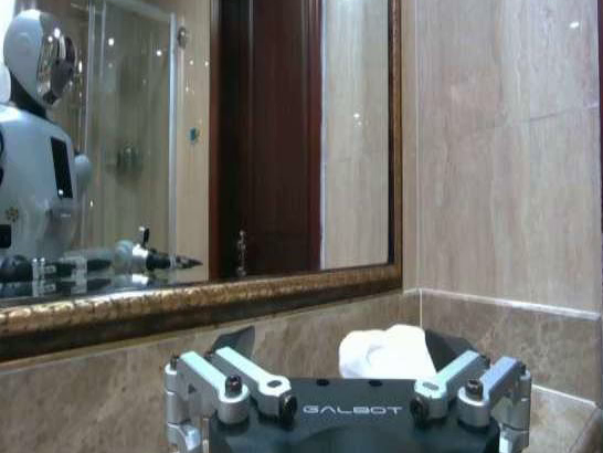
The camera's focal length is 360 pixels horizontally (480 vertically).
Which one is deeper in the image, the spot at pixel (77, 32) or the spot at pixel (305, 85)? The spot at pixel (77, 32).
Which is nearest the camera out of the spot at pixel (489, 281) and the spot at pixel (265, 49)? The spot at pixel (489, 281).
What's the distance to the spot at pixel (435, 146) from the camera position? 0.89m.
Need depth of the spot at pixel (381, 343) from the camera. 0.58m.
